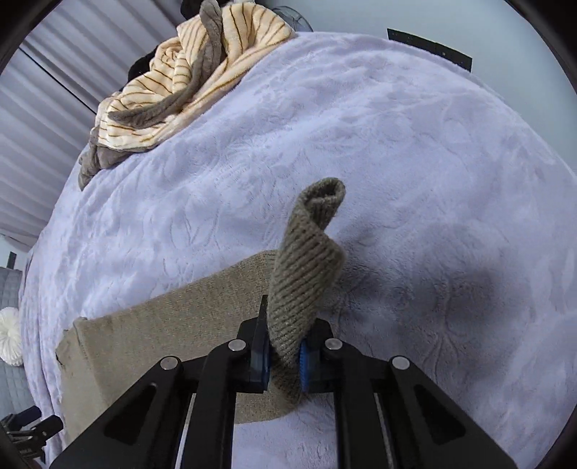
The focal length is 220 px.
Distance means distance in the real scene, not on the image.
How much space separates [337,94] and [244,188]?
97 millimetres

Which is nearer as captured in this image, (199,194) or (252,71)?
(199,194)

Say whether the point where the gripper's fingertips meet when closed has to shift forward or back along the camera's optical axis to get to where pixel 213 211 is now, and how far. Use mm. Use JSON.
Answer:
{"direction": "forward", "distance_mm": 30}

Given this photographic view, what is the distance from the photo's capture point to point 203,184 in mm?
168

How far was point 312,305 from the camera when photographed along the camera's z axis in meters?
0.074

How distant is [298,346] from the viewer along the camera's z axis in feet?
0.268

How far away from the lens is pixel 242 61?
0.653 feet

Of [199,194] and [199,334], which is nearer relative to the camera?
[199,334]

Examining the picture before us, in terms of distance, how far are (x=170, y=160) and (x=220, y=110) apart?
0.078 m

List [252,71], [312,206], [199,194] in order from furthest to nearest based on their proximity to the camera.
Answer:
[252,71] → [199,194] → [312,206]

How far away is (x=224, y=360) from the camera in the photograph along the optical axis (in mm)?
68

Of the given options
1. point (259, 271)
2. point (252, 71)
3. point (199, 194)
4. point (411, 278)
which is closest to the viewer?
point (411, 278)

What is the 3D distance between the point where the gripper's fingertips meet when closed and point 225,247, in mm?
60

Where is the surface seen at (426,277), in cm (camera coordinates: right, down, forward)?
(7.2, 1.6, 9.3)

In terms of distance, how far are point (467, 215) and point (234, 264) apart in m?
0.145

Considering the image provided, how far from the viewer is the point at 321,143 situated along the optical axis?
4.97 inches

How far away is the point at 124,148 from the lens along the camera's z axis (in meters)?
0.256

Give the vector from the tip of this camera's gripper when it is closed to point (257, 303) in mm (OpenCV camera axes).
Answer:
(-17, -1, 6)

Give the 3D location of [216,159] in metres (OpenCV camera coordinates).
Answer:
(-0.055, -0.071, 0.166)

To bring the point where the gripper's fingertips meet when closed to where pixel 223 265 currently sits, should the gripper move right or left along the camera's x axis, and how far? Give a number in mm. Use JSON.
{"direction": "left", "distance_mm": 43}

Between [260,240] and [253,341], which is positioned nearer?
[253,341]

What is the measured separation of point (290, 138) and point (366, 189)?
0.063 m

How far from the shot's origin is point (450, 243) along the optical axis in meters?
0.089

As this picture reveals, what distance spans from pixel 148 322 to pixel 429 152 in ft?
0.829

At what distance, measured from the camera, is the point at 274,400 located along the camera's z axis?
0.114 metres

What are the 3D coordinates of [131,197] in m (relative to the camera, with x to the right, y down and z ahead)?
(-0.182, -0.058, 0.215)

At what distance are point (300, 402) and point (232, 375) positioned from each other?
73 mm
